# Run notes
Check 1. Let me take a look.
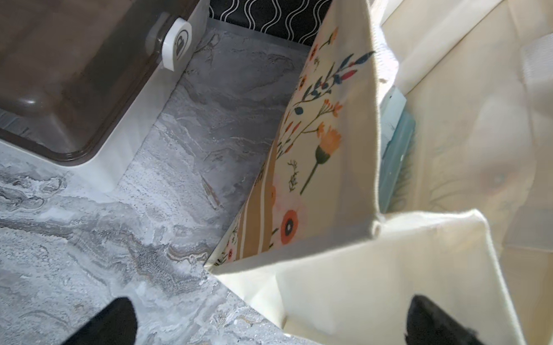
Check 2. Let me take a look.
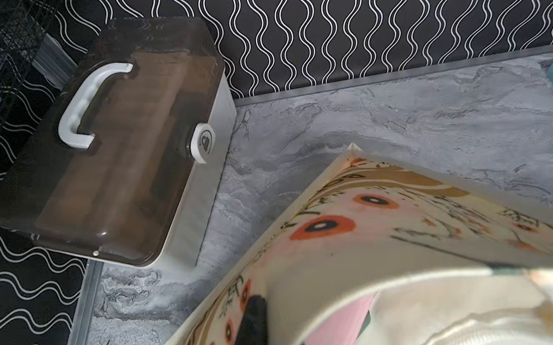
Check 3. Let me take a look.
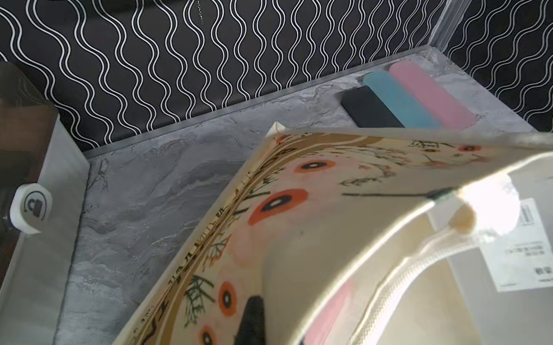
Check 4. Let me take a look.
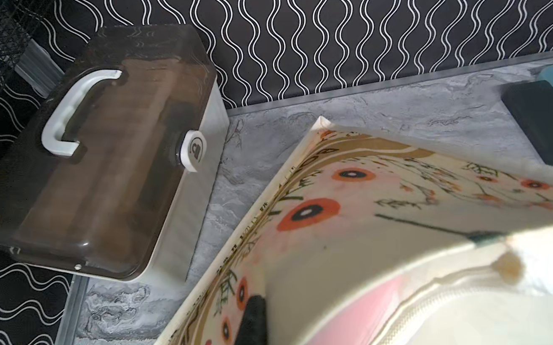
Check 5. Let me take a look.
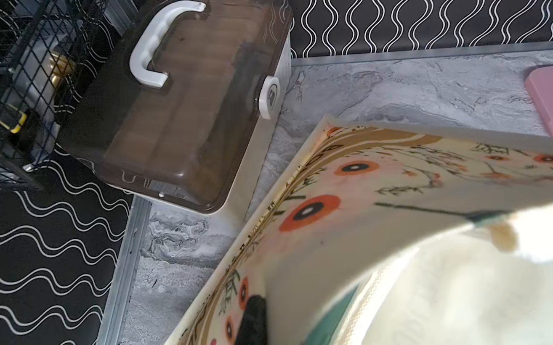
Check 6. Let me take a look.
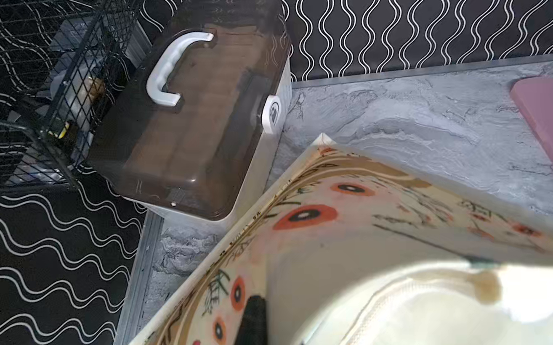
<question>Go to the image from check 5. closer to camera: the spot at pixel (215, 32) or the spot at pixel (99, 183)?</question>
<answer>spot at pixel (215, 32)</answer>
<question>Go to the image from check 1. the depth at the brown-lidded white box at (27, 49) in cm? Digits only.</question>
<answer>19.4</answer>
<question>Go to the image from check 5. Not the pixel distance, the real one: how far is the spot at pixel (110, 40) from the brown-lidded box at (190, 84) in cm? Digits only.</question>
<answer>29.1</answer>
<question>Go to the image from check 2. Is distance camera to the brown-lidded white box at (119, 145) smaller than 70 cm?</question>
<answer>yep</answer>
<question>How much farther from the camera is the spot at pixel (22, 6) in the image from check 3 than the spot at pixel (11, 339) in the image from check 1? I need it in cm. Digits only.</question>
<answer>5.1</answer>
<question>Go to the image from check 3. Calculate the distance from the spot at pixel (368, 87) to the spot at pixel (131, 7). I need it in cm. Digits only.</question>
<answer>49.1</answer>
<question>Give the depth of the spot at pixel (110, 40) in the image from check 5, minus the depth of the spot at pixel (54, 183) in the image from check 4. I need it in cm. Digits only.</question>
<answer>18.4</answer>
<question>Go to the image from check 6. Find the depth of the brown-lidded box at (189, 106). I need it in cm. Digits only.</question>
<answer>35.4</answer>
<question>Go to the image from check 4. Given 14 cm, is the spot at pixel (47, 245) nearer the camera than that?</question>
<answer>nope</answer>
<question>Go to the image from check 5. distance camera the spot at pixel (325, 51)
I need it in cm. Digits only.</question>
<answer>57.4</answer>
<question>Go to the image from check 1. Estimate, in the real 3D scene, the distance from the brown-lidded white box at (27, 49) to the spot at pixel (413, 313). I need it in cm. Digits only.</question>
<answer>27.1</answer>
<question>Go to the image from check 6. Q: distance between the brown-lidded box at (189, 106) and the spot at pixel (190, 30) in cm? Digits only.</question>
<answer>14.6</answer>
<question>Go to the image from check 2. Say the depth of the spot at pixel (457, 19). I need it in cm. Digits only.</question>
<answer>51.0</answer>
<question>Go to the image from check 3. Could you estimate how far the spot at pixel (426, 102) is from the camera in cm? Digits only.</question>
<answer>61.9</answer>
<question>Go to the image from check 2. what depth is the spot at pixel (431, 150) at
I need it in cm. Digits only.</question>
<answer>49.1</answer>
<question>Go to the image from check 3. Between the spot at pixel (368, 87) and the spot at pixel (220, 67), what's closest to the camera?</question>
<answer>spot at pixel (220, 67)</answer>
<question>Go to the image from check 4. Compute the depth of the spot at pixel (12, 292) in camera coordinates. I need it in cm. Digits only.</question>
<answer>41.0</answer>
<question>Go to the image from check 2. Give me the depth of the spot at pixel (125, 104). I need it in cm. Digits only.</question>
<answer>35.4</answer>
